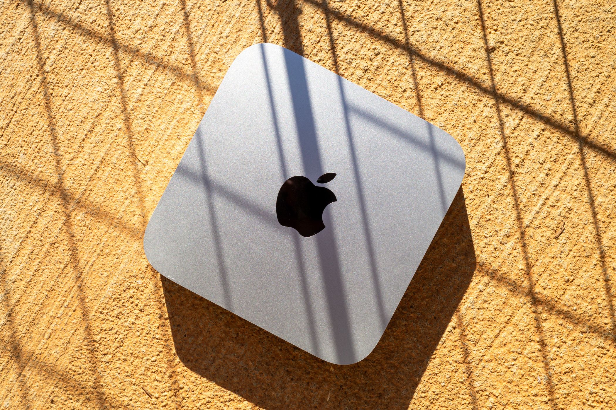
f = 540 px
* **the silver aluminum computer at x=284, y=198_width:** 204 millimeters
